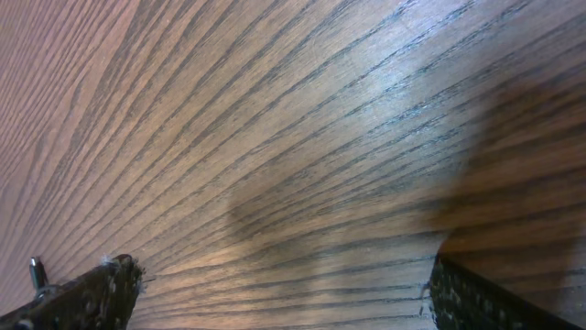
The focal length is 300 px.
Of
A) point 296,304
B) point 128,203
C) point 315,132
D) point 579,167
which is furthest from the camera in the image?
point 128,203

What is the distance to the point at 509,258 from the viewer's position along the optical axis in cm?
8.5

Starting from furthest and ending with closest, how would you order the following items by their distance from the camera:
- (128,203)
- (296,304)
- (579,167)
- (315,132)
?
(128,203) → (296,304) → (315,132) → (579,167)

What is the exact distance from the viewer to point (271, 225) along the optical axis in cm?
12.5

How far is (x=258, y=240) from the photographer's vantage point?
13.1cm

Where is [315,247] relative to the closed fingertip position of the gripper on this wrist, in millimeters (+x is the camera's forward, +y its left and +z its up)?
(22, -10, 2)

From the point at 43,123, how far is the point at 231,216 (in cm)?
16.6

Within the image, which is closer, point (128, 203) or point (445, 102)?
point (445, 102)

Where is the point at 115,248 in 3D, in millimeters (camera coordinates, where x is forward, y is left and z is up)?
(193, 114, -56)

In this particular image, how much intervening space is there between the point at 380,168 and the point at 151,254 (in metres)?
0.145

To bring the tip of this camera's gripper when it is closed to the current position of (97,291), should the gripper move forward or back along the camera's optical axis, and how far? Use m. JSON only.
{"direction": "back", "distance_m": 0.023}

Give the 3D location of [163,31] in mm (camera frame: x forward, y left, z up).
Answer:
(130, 56, 58)

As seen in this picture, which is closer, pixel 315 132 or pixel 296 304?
pixel 315 132

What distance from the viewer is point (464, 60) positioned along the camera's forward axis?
0.261ft

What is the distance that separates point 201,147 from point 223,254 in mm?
53

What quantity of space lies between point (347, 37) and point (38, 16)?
19.2cm

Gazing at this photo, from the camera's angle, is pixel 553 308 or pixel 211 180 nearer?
pixel 553 308

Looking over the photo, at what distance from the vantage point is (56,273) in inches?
9.92

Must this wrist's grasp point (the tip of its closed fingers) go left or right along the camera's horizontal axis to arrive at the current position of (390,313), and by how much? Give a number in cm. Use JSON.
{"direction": "right", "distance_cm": 3.7}

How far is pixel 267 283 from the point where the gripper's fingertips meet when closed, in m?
0.045

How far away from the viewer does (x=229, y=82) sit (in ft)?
0.390

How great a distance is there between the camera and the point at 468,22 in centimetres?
7.7

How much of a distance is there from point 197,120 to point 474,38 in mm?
106

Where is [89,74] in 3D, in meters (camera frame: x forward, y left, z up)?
(0.164, 0.112, 0.050)

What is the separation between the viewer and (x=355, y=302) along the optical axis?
114 mm

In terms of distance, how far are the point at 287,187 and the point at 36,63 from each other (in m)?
0.192

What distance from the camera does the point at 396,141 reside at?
0.093m
